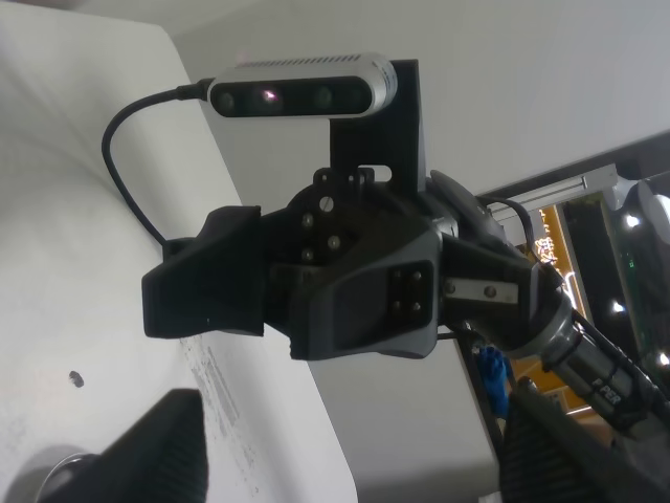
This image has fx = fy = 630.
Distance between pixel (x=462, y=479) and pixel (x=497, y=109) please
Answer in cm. 69.1 centimetres.
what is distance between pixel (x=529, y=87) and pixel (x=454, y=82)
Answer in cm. 8.8 centimetres.
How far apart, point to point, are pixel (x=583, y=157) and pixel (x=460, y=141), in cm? 15.7 centimetres.
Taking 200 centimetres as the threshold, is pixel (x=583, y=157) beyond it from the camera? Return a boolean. False
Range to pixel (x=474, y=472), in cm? 113.2 centimetres.
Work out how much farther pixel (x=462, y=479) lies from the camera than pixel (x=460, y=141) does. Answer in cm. 35.7 centimetres.
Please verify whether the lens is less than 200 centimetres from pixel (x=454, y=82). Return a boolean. True
